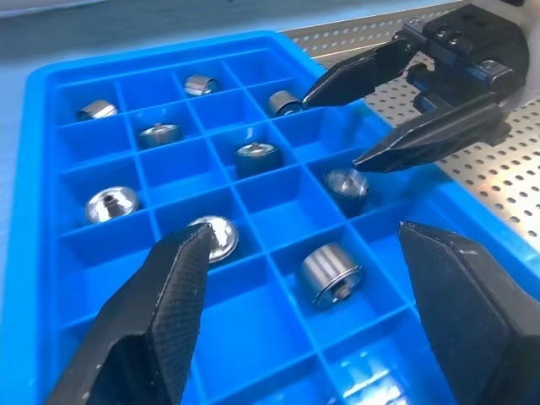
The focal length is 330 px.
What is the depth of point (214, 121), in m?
0.297
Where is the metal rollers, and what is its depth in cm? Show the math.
Position in the image: (254, 157)
Endpoints: (235, 164), (280, 151)
Span in the image = √((280 - 235)² + (164 - 151)²) = 47 px
Real span ≈ 3.4 cm
Depth = focal length × real span / span in the image = 330 × 3.4 / 47 = 23.9 cm
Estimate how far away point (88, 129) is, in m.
0.259
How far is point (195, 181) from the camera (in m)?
0.257
